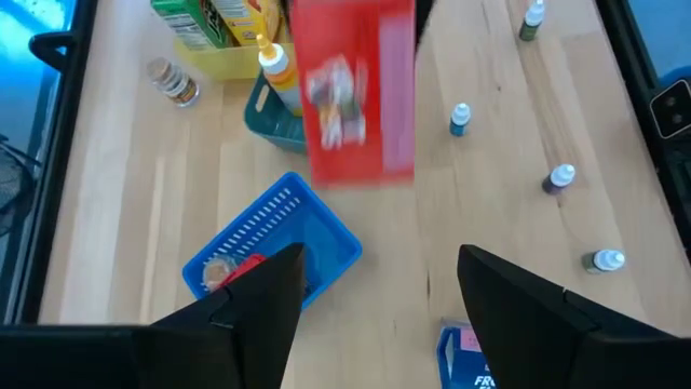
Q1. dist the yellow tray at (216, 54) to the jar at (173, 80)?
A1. 0.071 m or so.

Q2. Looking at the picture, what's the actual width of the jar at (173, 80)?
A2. Somewhere near 0.037 m.

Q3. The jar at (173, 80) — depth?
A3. Depth: 0.442 m.

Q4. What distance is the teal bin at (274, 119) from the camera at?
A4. Looks like 0.426 m.

